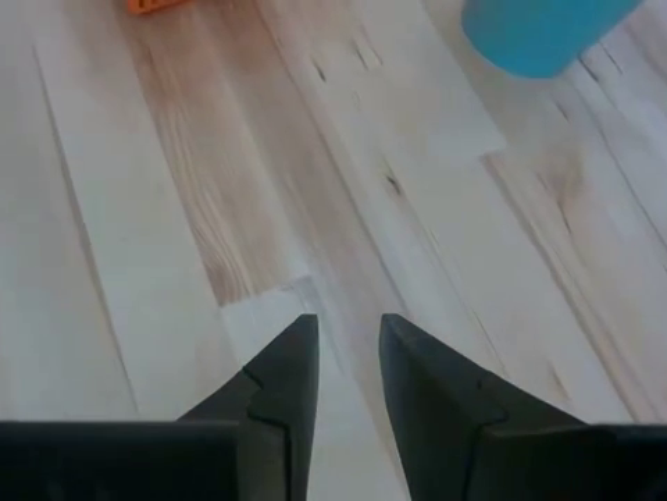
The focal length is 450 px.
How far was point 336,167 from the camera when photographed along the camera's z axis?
227mm

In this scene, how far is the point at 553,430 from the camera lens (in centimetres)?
4.6

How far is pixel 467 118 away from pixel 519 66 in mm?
48

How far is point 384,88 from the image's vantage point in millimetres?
250

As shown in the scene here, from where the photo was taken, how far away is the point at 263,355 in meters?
0.080

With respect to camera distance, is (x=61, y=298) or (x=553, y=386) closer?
(x=61, y=298)

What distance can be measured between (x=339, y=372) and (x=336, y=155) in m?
0.107

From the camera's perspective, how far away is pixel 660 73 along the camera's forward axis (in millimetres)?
291

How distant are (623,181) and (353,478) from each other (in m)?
0.211

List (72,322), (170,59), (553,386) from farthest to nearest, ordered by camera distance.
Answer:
(170,59) > (553,386) > (72,322)

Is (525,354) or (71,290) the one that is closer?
(71,290)

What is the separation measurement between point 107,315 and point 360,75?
17.8 centimetres

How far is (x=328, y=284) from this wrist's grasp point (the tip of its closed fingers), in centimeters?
9.6

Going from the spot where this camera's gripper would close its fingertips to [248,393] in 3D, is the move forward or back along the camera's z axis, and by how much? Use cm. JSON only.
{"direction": "back", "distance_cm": 4.4}

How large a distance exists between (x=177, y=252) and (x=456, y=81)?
0.180m

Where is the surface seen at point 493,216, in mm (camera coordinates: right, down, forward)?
(81, -17, 233)

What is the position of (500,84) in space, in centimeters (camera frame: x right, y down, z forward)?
(9.6, -9.5, 26.5)

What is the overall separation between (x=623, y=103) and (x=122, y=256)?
291 millimetres

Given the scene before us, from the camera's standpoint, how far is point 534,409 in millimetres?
64

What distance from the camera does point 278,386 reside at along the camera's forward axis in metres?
0.068

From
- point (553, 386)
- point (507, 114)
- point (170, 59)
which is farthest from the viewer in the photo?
point (507, 114)

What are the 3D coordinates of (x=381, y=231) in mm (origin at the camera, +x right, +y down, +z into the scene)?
(23, -9, 219)

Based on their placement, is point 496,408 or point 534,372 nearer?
point 496,408

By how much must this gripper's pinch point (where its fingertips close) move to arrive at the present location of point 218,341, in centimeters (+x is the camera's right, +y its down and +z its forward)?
(-5.3, 1.9, 7.9)

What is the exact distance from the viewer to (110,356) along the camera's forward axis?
0.585ft

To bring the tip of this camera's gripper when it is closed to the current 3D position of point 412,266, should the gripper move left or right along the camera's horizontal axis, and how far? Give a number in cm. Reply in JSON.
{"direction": "right", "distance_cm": 3.2}

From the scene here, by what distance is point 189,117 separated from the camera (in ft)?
0.733
